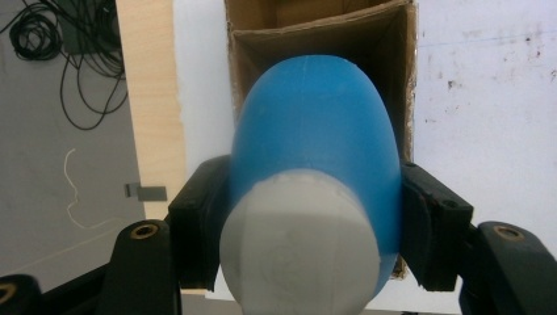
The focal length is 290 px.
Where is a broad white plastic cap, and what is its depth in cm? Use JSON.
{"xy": [300, 259], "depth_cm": 6.1}
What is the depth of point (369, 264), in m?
0.06
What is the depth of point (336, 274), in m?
0.06
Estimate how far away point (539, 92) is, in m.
0.27
